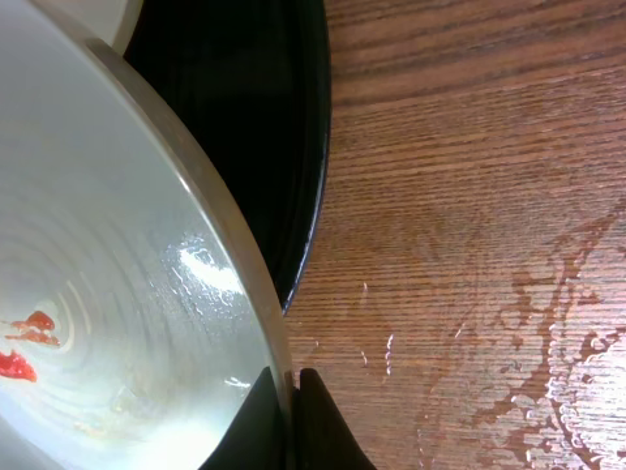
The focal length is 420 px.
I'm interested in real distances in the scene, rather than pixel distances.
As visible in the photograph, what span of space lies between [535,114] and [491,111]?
14 millimetres

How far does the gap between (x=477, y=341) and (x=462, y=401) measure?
1.04 inches

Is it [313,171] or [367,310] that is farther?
[367,310]

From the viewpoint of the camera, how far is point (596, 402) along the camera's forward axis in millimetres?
159

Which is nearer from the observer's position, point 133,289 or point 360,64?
point 133,289

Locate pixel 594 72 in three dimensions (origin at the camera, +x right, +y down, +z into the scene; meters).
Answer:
(0.091, -0.052, 0.141)

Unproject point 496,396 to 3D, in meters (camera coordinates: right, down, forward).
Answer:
(0.071, 0.063, 0.168)

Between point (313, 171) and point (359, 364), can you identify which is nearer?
point (313, 171)

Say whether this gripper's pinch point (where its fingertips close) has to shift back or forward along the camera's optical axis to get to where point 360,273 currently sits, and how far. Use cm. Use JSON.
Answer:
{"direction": "forward", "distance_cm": 7.8}

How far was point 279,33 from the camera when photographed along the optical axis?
15.4cm

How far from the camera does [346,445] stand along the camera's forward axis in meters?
0.062

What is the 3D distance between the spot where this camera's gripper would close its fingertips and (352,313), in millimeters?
85

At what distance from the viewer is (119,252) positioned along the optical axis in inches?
4.30

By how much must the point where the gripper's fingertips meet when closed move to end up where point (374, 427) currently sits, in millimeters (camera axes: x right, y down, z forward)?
(32, 48, 89)

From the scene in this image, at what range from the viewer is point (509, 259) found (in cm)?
15.8

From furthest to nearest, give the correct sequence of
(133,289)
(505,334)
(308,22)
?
(505,334)
(308,22)
(133,289)

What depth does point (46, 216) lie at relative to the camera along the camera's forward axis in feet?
0.370

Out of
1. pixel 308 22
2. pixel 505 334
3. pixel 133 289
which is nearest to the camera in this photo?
pixel 133 289

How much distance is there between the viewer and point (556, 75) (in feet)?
0.471

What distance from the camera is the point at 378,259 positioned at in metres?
0.170

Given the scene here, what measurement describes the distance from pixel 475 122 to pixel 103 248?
128mm

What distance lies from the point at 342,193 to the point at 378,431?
0.338 ft

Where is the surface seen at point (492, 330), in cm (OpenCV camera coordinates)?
(6.8, 3.6, 16.4)

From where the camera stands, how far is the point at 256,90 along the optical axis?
161 mm

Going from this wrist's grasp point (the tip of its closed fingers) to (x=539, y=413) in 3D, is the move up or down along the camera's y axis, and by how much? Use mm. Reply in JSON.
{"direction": "down", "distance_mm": 33}

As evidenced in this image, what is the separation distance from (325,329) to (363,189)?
61mm

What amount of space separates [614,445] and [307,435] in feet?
0.503
